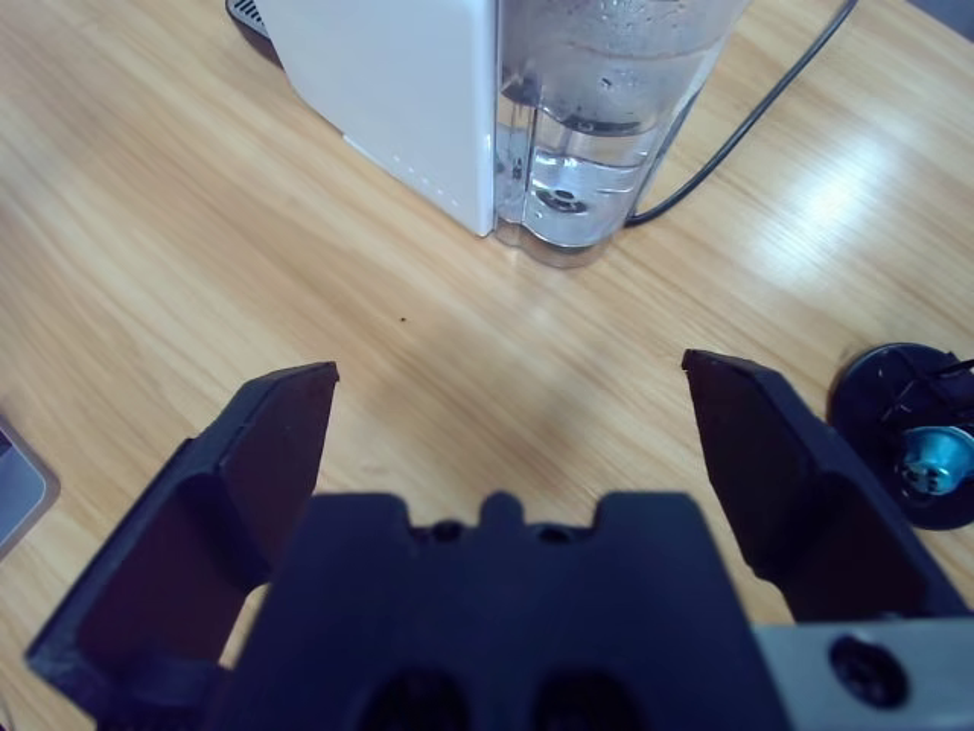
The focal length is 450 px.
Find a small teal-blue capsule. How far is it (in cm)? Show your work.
Position in the image: (932, 456)
Edges: (935, 427), (935, 495)
Span in pixels = 495 - 427 = 68 px
True span: about 3.5 cm
Distance from the camera = focal length * true span / span in pixels = 450 * 3.5 / 68 = 23.2 cm
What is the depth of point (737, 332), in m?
0.280
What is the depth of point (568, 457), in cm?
25.7
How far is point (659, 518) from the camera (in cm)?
5.5
